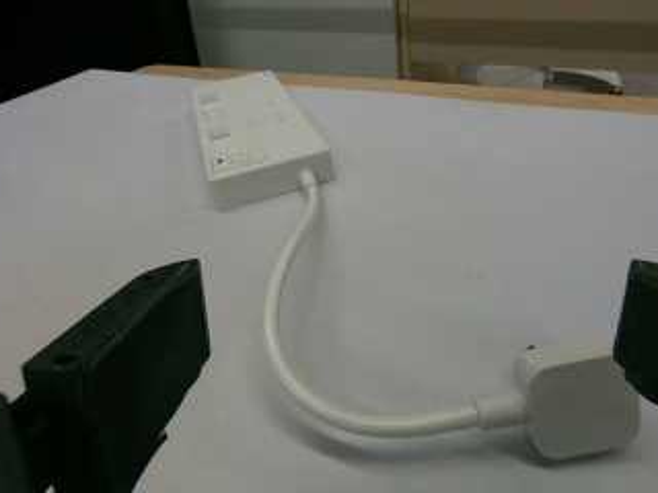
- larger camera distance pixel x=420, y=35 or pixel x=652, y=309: pixel x=420, y=35
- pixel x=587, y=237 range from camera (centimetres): 23.7
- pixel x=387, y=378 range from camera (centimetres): 18.8
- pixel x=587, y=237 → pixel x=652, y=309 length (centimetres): 18.4
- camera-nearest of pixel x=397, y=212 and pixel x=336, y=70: pixel x=397, y=212
